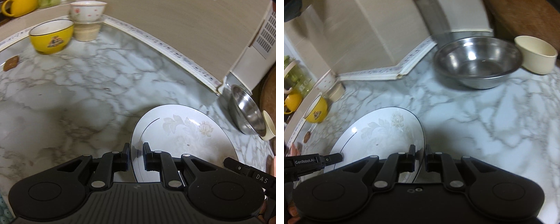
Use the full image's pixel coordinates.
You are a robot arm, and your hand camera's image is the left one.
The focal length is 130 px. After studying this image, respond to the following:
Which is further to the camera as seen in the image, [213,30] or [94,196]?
[213,30]

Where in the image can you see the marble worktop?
[67,95]

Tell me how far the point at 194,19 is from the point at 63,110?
316 millimetres

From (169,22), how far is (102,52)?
19.4 centimetres

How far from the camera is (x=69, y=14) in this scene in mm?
306

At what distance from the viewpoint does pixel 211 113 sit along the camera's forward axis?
0.295 meters

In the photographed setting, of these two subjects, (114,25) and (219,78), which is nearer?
(219,78)

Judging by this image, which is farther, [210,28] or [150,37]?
[150,37]

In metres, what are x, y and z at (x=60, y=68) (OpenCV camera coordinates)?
(-0.180, -0.102, 0.256)

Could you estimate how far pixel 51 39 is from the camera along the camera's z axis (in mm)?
223

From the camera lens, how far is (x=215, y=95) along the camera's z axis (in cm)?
26.1

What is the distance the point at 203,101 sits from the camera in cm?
29.2

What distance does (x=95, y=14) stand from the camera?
0.926ft

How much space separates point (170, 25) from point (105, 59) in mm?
183

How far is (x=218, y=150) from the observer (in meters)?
0.196

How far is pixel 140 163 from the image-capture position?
146 mm

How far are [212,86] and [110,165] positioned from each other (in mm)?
282

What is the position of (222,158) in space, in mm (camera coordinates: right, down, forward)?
(148, 81, 185)
